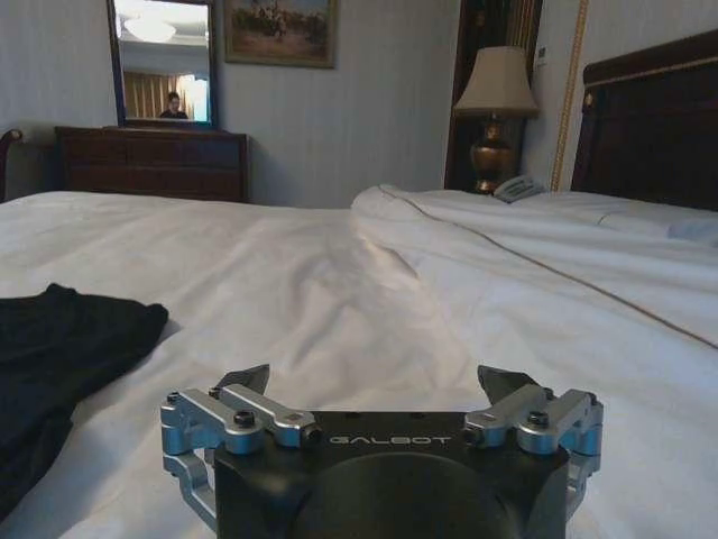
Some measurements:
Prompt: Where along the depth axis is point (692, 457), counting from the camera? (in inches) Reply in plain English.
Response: The depth of point (692, 457) is 9.6 inches.

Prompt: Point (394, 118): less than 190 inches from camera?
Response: yes

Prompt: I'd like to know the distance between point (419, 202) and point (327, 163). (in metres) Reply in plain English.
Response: Between point (419, 202) and point (327, 163), the distance is 2.534 metres.

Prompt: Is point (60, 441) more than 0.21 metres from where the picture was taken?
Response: yes

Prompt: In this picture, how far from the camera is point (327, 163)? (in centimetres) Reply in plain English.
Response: The estimated depth of point (327, 163) from the camera is 341.0 centimetres.

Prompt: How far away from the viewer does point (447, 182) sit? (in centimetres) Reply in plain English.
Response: The distance from the camera to point (447, 182) is 349.7 centimetres.

